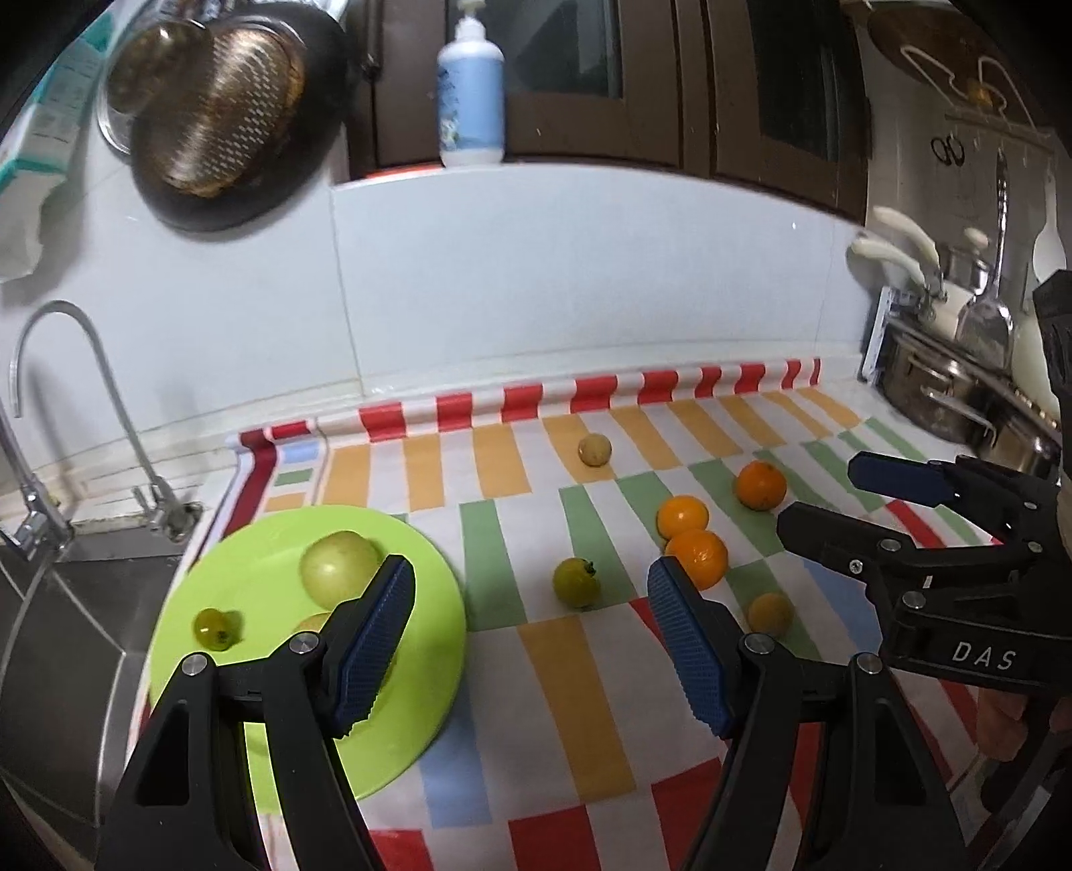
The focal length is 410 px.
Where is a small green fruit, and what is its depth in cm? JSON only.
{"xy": [577, 583], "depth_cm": 22.5}
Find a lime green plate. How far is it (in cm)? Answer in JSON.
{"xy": [429, 624], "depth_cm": 20.9}
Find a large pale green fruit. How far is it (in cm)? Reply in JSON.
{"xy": [339, 567], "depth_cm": 20.6}
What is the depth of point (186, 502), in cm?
31.8
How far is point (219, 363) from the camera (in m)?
0.319
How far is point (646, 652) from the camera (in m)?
0.205
